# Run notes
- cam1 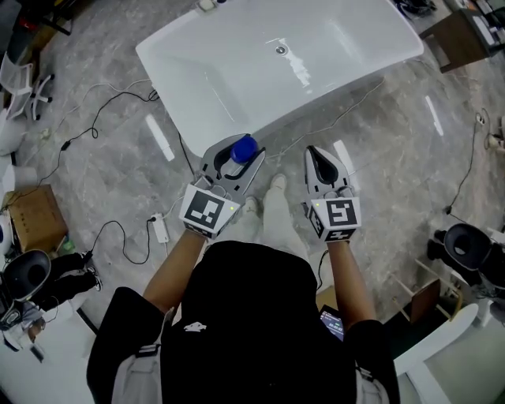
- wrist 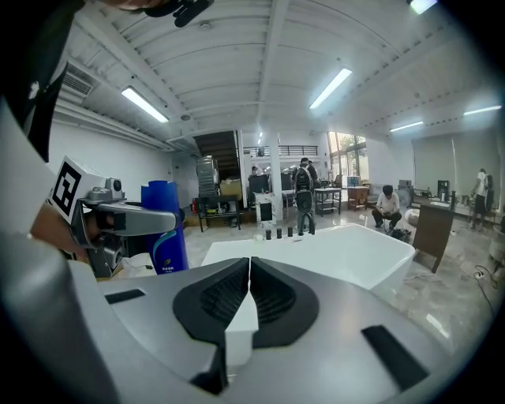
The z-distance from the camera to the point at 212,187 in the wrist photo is 3.4 meters.
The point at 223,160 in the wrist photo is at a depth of 4.3 meters.
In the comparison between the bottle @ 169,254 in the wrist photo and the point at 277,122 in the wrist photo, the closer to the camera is the bottle @ 169,254 in the wrist photo.
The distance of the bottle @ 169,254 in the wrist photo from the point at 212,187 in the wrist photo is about 3.5 meters.
